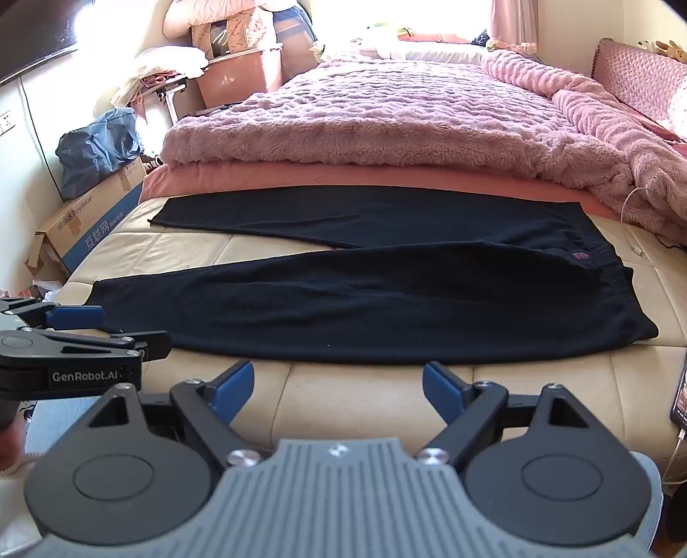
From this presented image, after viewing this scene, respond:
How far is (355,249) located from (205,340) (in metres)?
0.239

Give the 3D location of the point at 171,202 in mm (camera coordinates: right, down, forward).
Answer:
(-406, -204, 674)

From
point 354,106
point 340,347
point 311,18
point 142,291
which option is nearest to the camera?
point 340,347

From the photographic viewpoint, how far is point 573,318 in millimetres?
331

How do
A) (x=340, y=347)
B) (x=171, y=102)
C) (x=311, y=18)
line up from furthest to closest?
(x=311, y=18) > (x=171, y=102) > (x=340, y=347)

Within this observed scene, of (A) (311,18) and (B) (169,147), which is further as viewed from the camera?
(A) (311,18)

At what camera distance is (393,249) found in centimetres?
43.6

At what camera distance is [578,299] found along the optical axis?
348 millimetres

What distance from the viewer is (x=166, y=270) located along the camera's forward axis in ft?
1.622

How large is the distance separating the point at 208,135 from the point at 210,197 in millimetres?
173

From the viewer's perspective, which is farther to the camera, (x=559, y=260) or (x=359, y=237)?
(x=359, y=237)

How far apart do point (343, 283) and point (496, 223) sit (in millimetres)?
282

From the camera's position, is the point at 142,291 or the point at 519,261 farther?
the point at 142,291

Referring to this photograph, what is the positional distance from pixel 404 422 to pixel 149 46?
7.605 feet

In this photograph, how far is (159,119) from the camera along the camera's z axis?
1.504 metres

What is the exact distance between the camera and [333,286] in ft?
1.368

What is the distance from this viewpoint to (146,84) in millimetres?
1197

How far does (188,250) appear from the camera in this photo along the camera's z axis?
524 mm

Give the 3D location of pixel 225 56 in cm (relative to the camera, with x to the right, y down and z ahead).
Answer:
(-73.9, -147.6, 154.6)

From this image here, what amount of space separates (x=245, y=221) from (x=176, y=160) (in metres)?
0.393

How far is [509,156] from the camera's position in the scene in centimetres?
56.6

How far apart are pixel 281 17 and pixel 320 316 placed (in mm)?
2341

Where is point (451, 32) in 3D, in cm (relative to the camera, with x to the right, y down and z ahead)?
(88.6, -205.7, 185.8)
